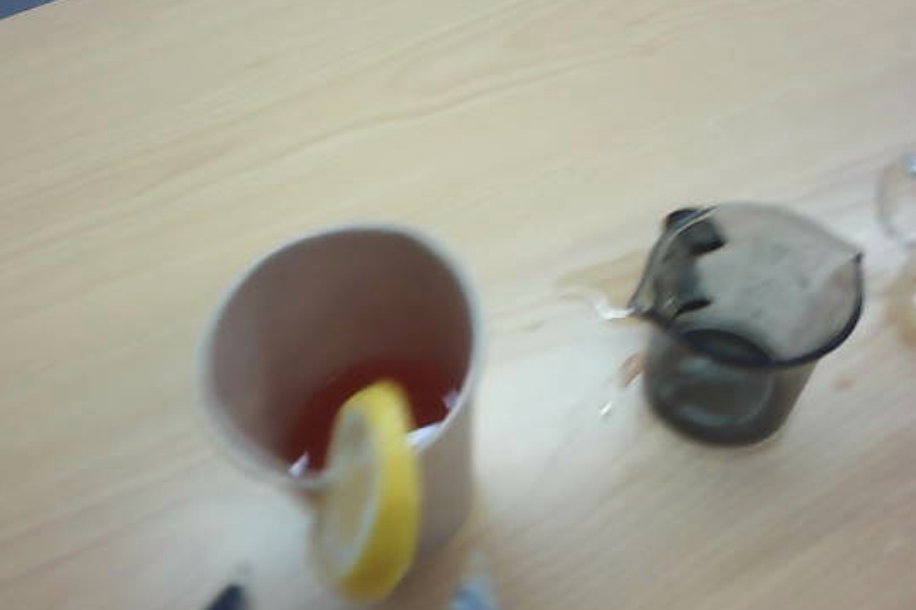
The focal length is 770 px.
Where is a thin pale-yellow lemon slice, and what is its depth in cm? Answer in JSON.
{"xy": [369, 490], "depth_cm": 15.8}
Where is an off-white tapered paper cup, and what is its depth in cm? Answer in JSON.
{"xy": [349, 366], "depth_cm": 25.3}
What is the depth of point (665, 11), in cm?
39.8
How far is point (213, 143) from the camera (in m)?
0.39
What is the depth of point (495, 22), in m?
0.41
